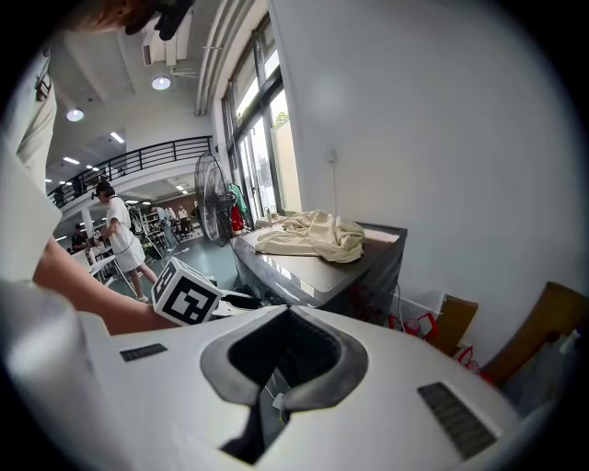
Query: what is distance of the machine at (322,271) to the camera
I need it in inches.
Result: Approx. 11.2 inches.
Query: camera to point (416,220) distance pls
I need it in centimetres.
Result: Approx. 56.7 centimetres.
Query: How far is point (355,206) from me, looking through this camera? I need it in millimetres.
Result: Approx. 855 millimetres.
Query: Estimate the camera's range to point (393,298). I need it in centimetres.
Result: Approx. 51.2 centimetres.
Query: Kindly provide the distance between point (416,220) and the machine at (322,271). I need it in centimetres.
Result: Approx. 65.5 centimetres.
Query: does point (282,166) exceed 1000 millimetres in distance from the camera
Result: Yep.
